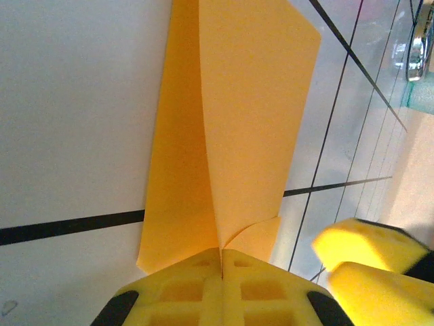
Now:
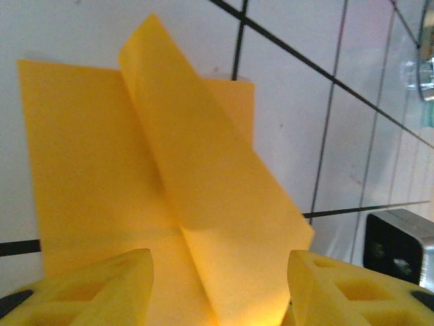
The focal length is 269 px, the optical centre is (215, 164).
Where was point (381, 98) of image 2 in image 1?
[379, 74]
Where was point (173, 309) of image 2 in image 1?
hidden
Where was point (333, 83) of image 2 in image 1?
[348, 55]
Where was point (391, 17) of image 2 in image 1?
out of view
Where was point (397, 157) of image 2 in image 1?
[379, 135]
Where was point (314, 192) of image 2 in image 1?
[316, 168]
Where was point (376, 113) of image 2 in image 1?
[373, 90]
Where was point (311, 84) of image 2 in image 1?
[330, 54]
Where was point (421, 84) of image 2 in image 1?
[409, 64]
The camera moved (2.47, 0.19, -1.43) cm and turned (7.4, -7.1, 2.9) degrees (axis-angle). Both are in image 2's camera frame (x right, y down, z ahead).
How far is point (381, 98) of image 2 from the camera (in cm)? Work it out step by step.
Same point in image 1: (379, 74)
Lens distortion: small
Without the rotation = (379, 74) rotated by (-7.4, 7.1, -2.9) degrees = (417, 96)
Shift in x = 417 − 381 = 36 px
Pixels from centre = 417 − 215 = 202 px
Depth = (focal length × move right − pixels from centre × move ahead) ÷ shift = (269 × 2.47 − 202 × (-1.43)) ÷ 36 = (664.43 − (-288.86)) ÷ 36 = 953.29 ÷ 36 = 26.5 cm
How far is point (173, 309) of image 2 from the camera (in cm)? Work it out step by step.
Same point in image 1: hidden, so can't triangulate
Depth by eye ≈ 12.0 cm
